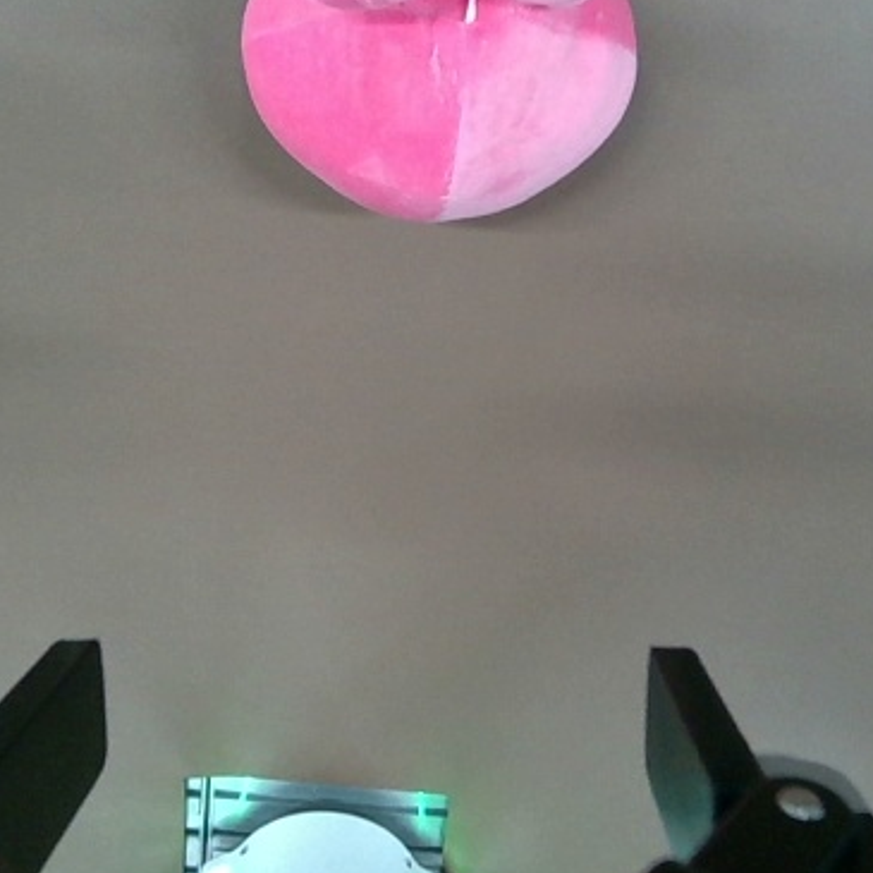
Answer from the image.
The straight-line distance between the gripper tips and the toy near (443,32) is twenty-seven centimetres.
